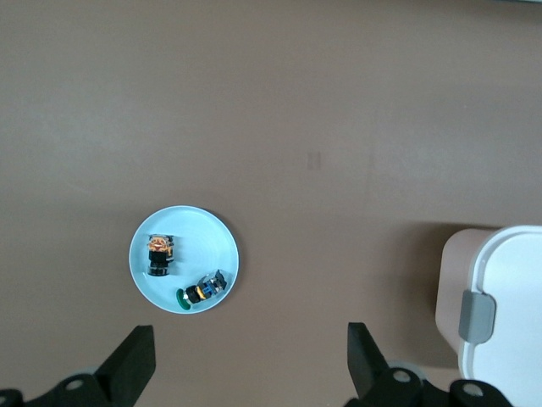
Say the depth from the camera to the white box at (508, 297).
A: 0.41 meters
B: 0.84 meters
A
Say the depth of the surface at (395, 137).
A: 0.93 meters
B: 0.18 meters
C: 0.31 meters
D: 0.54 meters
D
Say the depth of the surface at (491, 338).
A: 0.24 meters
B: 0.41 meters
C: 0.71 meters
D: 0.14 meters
B
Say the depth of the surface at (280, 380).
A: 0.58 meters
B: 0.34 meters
A
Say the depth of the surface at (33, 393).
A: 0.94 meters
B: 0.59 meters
B
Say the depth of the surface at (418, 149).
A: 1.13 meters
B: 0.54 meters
B
